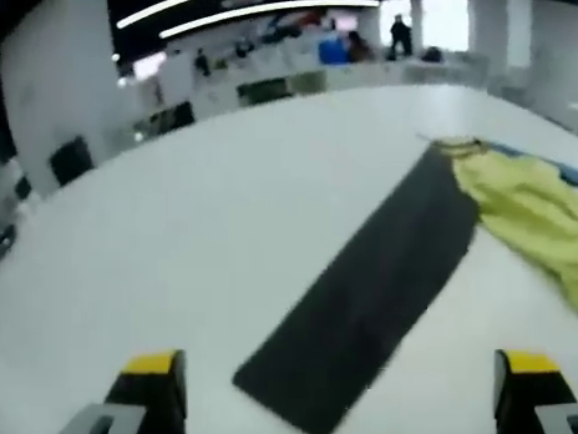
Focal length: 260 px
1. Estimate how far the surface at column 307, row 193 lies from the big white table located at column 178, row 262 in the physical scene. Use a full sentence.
The distance from the big white table located at column 178, row 262 to the surface at column 307, row 193 is 19 cm.
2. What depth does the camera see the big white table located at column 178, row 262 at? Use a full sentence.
The distance from the camera to the big white table located at column 178, row 262 is 30 cm.
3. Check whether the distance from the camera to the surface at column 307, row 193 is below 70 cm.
Yep.
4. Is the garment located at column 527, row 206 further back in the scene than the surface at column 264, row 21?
Nope.
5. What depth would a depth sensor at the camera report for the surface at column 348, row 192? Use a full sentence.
Measured from the camera, the surface at column 348, row 192 is 35 cm away.
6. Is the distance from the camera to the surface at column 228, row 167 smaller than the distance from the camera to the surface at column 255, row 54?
Yep.
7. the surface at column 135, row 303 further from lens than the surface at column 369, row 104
Nope.
